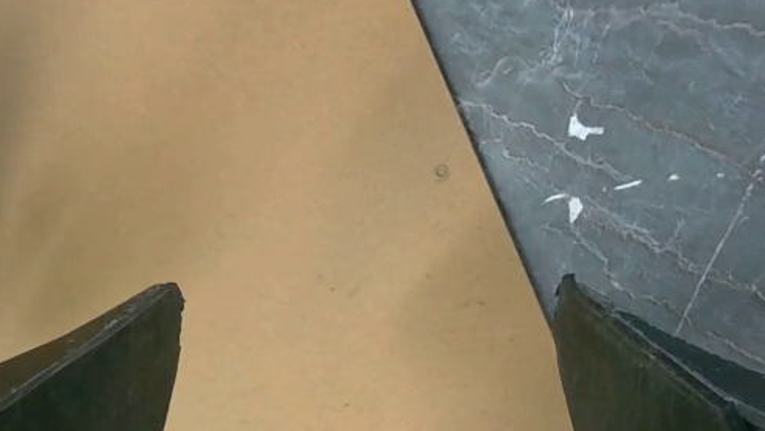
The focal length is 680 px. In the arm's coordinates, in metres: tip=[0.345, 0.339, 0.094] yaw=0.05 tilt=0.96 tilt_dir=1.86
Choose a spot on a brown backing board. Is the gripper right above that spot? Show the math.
Brown backing board: at (120, 86)
Where the gripper would land: (449, 278)
Gap right in the picture ≈ -0.135 m
Gap up in the picture ≈ 0.076 m
Picture right, in the arm's axes = (cos(yaw), sin(yaw)) = (cos(0.05), sin(0.05)) = (0.999, 0.050)
Picture up, in the arm's axes = (-sin(yaw), cos(yaw)) = (-0.050, 0.999)
Move = gap right × picture right + gap up × picture up = -0.135 × (0.999, 0.050) + 0.076 × (-0.050, 0.999) = (-0.139, 0.069) m
New position = tip + move = (0.345, 0.339) + (-0.139, 0.069) = (0.206, 0.408) m
Length of the move = √((-0.139)² + 0.069²) = 0.155 m
Lined up (within 0.02 m)? 0.155 ≥ 0.02, so no
